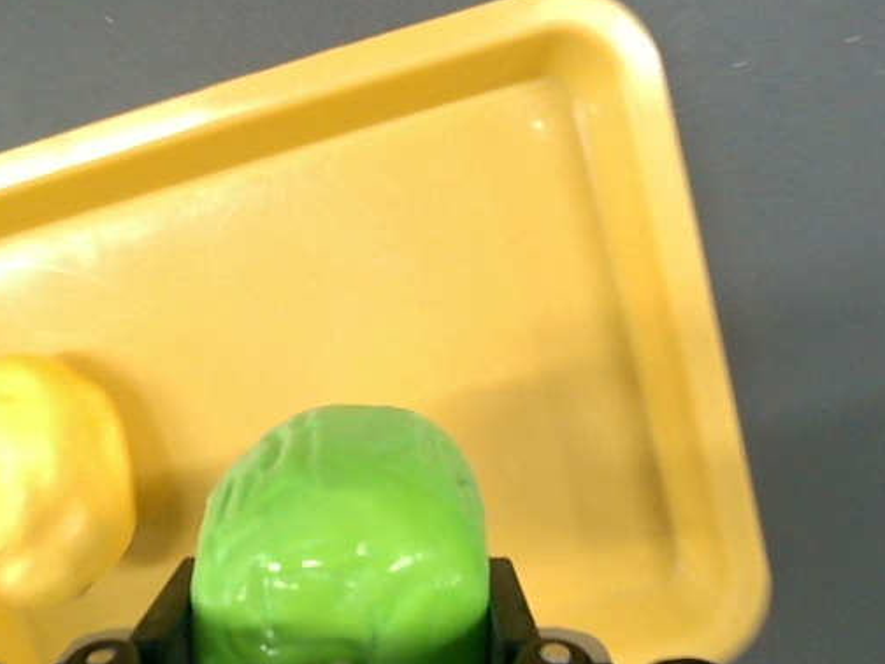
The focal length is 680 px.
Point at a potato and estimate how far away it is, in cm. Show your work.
Pixel: (30, 476)
Edge pixels: (10, 358), (59, 603)
Span in the image = sqrt((59 - 10)**2 + (603 - 358)**2) = 250 px
Actual span ~ 8.8 cm
Distance from the camera = focal length * actual span / span in the image = 680 * 8.8 / 250 = 23.9 cm
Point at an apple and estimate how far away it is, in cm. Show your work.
Pixel: (338, 587)
Edge pixels: (190, 591), (490, 591)
Span in the image = 490 - 190 = 300 px
Actual span ~ 5.6 cm
Distance from the camera = focal length * actual span / span in the image = 680 * 5.6 / 300 = 12.7 cm
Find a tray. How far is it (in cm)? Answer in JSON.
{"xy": [513, 252], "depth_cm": 26.9}
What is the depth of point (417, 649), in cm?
11.9
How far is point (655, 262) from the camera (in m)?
0.249
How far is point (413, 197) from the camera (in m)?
0.266
